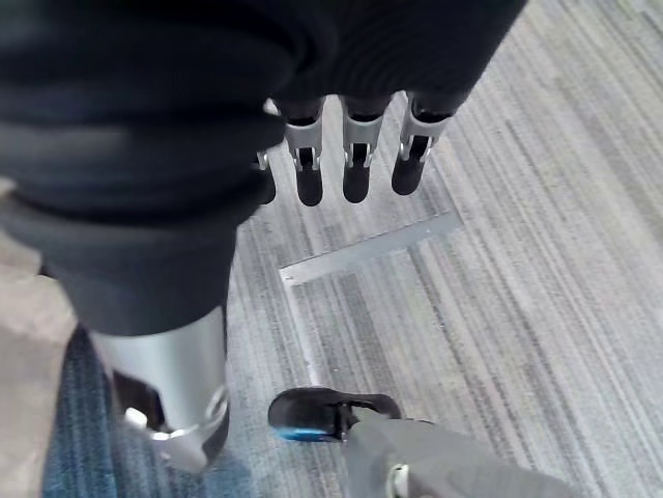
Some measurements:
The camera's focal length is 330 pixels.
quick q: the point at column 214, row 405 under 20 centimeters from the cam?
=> Yes.
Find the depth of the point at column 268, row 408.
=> ~46 centimeters.
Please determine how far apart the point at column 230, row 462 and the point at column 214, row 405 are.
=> ~44 centimeters.
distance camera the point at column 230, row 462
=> ~45 centimeters.
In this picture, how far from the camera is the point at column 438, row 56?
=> ~7 centimeters.
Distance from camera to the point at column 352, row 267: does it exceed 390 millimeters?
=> Yes.
